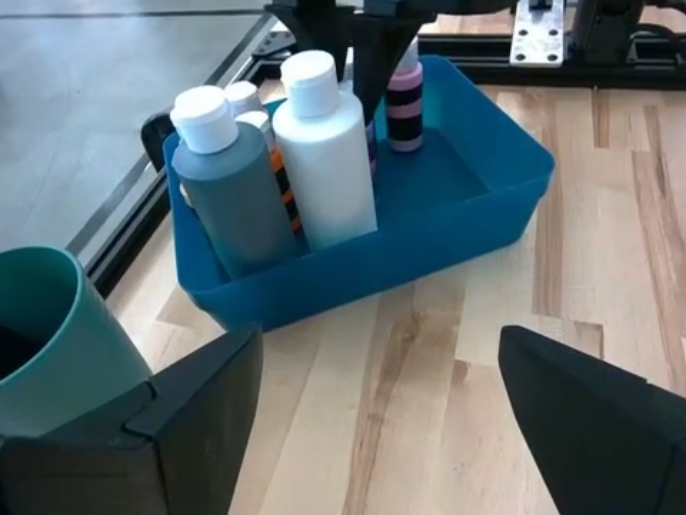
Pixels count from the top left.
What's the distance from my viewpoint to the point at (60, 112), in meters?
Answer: The depth is 2.320 meters.
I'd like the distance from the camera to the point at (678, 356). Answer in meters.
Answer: Estimated at 0.274 meters.
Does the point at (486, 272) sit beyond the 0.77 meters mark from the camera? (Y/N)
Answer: N
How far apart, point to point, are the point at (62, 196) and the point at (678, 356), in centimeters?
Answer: The distance is about 211.9 centimeters.
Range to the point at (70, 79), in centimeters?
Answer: 253.7 centimeters or so.
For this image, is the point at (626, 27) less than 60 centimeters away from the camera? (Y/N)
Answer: Y
